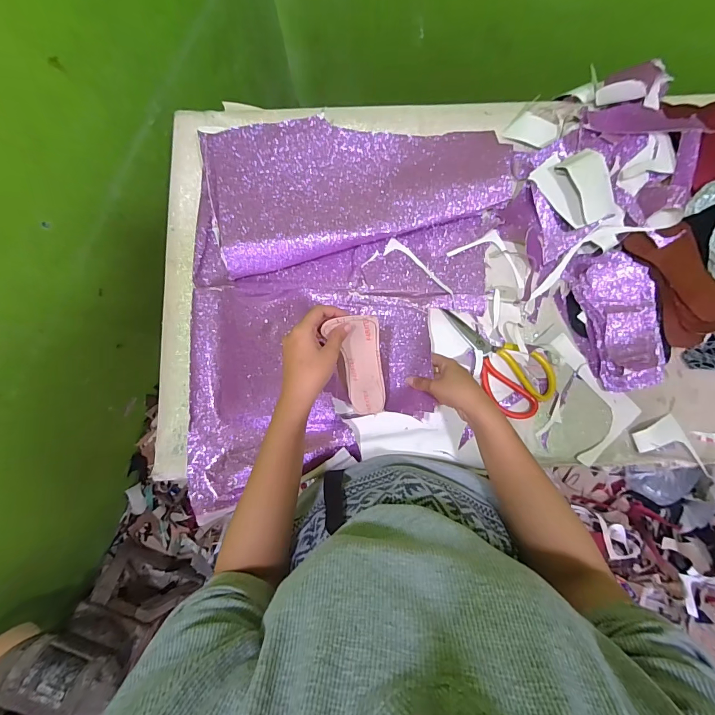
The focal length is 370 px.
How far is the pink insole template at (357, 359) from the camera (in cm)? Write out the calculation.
Edges: (348, 315), (358, 415)
True size: about 13.3 cm
Size in the image = sqrt((358 - 348)^2 + (415 - 315)^2) = 100 px
Distance = focal length * true size / size in the image = 370 * 13.3 / 100 = 49.2 cm
